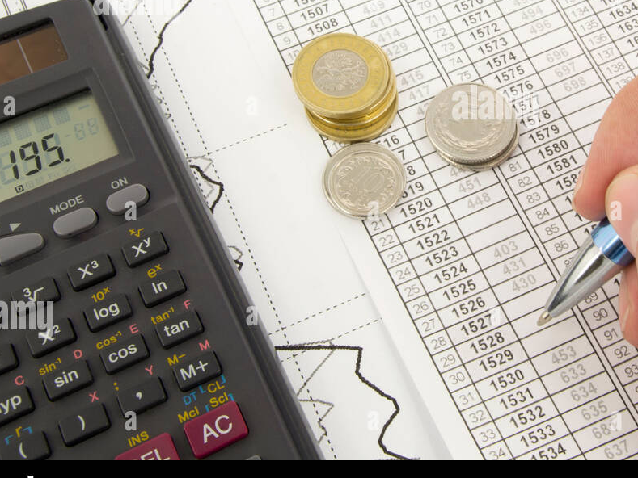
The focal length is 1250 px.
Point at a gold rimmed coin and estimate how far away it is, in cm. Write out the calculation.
Position in the image: (342, 77)
Endpoints: (292, 73), (393, 80)
Size in pixels = √((393 - 292)² + (80 - 73)²) = 101 px
Physical size ≈ 2.2 cm
Distance from the camera = focal length · physical size / size in pixels = 1250 · 2.2 / 101 = 27.2 cm
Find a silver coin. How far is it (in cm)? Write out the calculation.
Position in the image: (471, 125)
Endpoints: (426, 112), (517, 137)
Size in pixels = √((517 - 426)² + (137 - 112)²) = 94 px
Physical size ≈ 2.0 cm
Distance from the camera = focal length · physical size / size in pixels = 1250 · 2.0 / 94 = 26.6 cm
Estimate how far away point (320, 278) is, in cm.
26.2
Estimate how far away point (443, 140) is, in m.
0.267
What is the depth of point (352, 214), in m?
0.263
